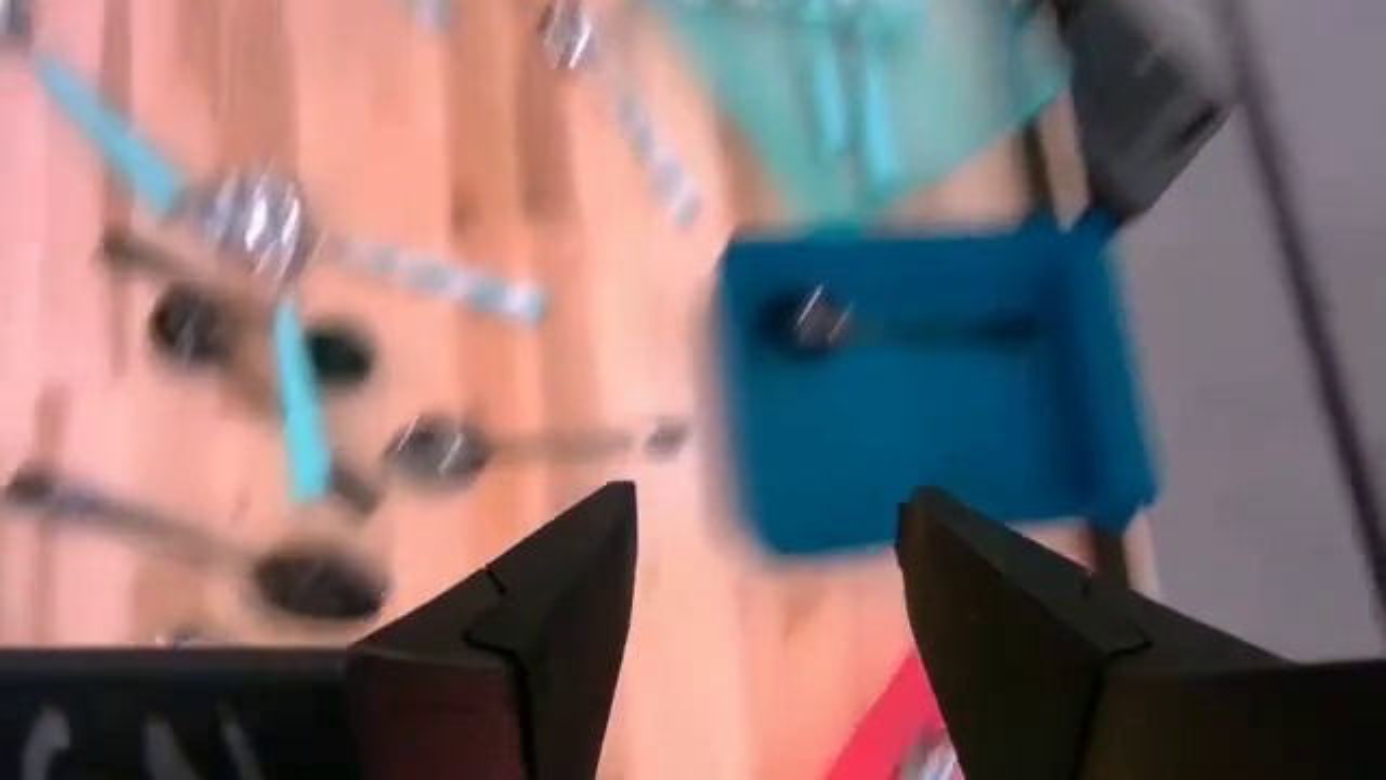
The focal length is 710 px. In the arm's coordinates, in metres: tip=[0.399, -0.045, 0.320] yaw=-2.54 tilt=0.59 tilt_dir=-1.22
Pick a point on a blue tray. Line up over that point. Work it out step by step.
Blue tray: at (932, 401)
Spot straight below the gripper: (632, 534)
Gap right in the picture: about 0.197 m
Gap up in the picture: about 0.088 m
Picture right, in the arm's axes = (cos(yaw), sin(yaw)) = (cos(-2.54), sin(-2.54)) = (-0.824, -0.566)
Picture up, in the arm's axes = (-sin(yaw), cos(yaw)) = (0.566, -0.824)
Move = gap right * picture right + gap up * picture up = 0.197 * (-0.824, -0.566) + 0.088 * (0.566, -0.824) = (-0.113, -0.184) m
Goal = tip + move = (0.399, -0.045) + (-0.113, -0.184) = (0.286, -0.229) m
Distance to move = sqrt((-0.113)^2 + (-0.184)^2) = 0.216 m
Already lined up (within 0.02 m)? 0.216 >= 0.02, so no
